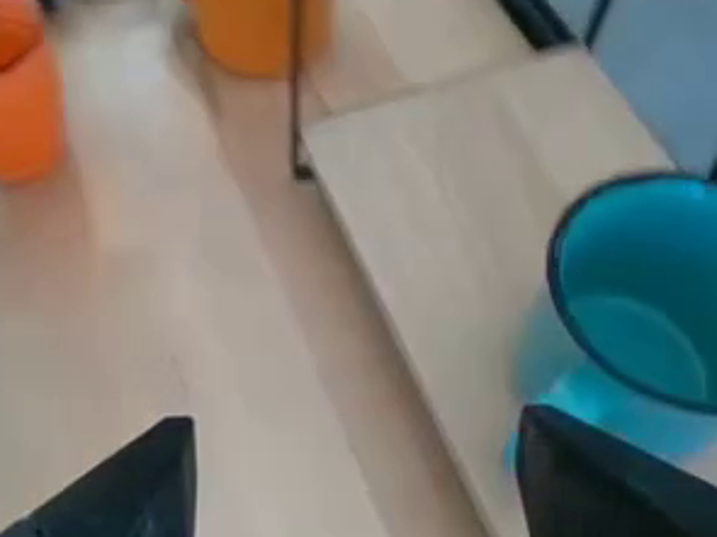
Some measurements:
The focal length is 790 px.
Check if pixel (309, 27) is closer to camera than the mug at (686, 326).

no

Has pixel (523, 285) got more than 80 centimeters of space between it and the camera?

no

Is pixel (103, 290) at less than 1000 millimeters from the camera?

yes

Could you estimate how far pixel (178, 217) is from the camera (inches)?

20 inches

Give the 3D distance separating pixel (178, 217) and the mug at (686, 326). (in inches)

12 inches

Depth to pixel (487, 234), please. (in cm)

45 centimeters

